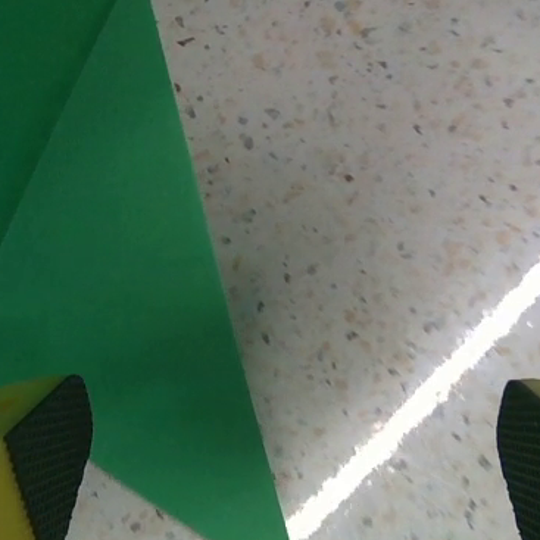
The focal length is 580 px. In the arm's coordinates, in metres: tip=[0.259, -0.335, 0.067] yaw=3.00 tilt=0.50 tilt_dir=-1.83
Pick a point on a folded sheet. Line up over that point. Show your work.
Folded sheet: pixel (96, 287)
Going straight down, the gripper lands at: (281, 335)
Gap right in the image ≈ -0.047 m
Gap up in the image ≈ 0.012 m
Image right, in the arm's axes = (cos(yaw), sin(yaw)) = (cos(3.00), sin(3.00)) = (-0.990, 0.141)
Image up, in the arm's axes = (-sin(yaw), cos(yaw)) = (-0.141, -0.990)
Move = gap right · image right + gap up · image up = -0.047 · (-0.990, 0.141) + 0.012 · (-0.141, -0.990) = (0.045, -0.019) m
New position = tip + move = (0.259, -0.335) + (0.045, -0.019) = (0.304, -0.354) m
Distance to move = √(0.045² + (-0.019)²) = 0.049 m
Lined up already (within 0.02 m)? 0.049 ≥ 0.02, so no
